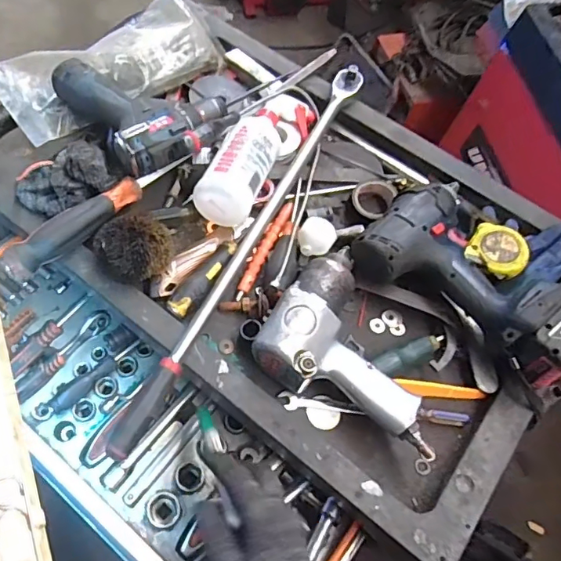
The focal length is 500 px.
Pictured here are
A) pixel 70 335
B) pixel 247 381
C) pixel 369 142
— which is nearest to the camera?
pixel 247 381

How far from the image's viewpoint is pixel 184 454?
0.569m

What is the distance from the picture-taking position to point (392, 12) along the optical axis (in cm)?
198.0

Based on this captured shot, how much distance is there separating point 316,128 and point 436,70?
1.027 m

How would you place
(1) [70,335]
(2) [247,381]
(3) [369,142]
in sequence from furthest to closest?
(3) [369,142], (1) [70,335], (2) [247,381]

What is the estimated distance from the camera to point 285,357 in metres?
0.508

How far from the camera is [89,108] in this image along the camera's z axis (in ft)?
2.002

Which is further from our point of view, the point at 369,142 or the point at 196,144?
the point at 369,142

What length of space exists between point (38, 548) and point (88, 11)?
2.309 metres

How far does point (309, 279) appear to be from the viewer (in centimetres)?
56.7

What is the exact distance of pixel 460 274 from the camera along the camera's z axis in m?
0.596

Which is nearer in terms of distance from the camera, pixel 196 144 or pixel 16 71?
pixel 196 144

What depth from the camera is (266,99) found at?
0.693m

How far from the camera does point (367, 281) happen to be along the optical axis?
0.619 m

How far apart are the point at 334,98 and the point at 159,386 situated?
0.466 metres

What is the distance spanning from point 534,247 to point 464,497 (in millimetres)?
326

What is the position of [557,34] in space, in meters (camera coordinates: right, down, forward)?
(0.542, -0.489, 1.100)

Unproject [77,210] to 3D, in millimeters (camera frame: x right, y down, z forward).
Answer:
(-235, -80, 555)

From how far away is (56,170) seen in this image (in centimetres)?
58.6

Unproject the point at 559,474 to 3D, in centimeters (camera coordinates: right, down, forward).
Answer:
(73.0, 52.2, 145.1)

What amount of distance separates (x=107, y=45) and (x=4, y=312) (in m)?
0.393

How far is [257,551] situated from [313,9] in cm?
221.4
